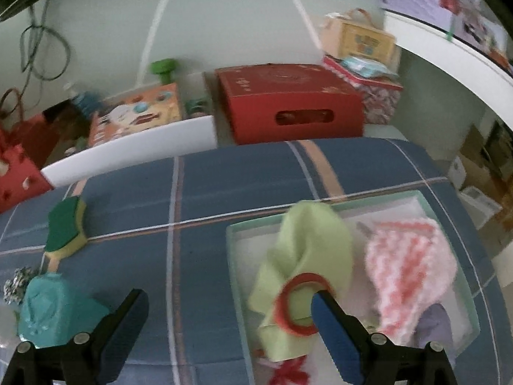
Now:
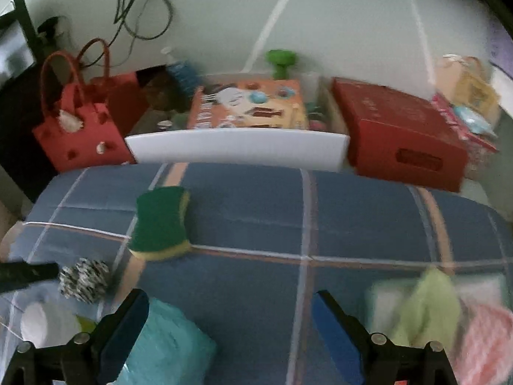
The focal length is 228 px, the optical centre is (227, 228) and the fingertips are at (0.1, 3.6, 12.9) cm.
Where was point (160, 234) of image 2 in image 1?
[63, 234]
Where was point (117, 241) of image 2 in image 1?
[41, 251]
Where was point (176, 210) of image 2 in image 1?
[73, 214]
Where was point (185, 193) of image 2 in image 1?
[80, 200]
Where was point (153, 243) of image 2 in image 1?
[58, 243]
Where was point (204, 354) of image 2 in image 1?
[80, 306]
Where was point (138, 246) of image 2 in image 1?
[49, 248]
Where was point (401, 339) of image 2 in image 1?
[269, 273]
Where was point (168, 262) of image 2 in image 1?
[73, 256]
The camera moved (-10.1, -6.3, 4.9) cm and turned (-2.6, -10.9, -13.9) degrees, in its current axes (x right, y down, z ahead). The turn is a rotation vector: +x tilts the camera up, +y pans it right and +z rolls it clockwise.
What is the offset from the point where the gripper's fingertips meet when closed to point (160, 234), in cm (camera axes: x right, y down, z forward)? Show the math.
In image 1: (63, 234)
Lens distortion: too large to triangulate
Depth by eye ≈ 26.0 cm
Right of the camera ≈ -7.9 cm
Down from the camera ≈ 0.7 cm
Offset = (right, down, depth) - fingertips = (-7.9, 0.7, 26.0) - (0.1, 3.6, 12.9) = (-8.0, -2.9, 13.1) cm
Is that point where the fingertips would close? no
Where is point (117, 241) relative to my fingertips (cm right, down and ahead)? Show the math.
In image 1: (41, 251)
Lens distortion: too large to triangulate
Depth by eye ≈ 29.6 cm
Right of the camera ≈ -15.6 cm
Down from the camera ≈ 1.8 cm
Offset = (right, down, depth) - fingertips = (-15.6, 1.8, 29.6) - (0.1, 3.6, 12.9) = (-15.7, -1.8, 16.7) cm
Is that point where the fingertips would close? no
